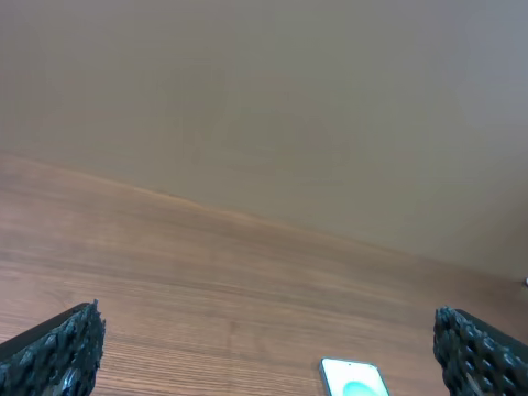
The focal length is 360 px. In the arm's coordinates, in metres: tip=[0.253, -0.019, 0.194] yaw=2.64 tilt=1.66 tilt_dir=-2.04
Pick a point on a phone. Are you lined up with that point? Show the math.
Phone: pixel (352, 377)
Going straight down, the gripper lands: below the picture
Offset right in the picture ≈ 0.155 m
Offset up in the picture ≈ 0.202 m
Picture right, in the arm's axes = (cos(yaw), sin(yaw)) = (cos(2.64), sin(2.64)) = (-0.877, 0.481)
Picture up, in the arm's axes = (-sin(yaw), cos(yaw)) = (-0.481, -0.877)
Move = offset right * picture right + offset up * picture up = 0.155 * (-0.877, 0.481) + 0.202 * (-0.481, -0.877) = (-0.233, -0.103) m
Target = tip + move = (0.253, -0.019) + (-0.233, -0.103) = (0.020, -0.122) m
Distance to move = sqrt((-0.233)^2 + (-0.103)^2) = 0.255 m
Lined up (within 0.02 m)? 0.255 >= 0.02, so no
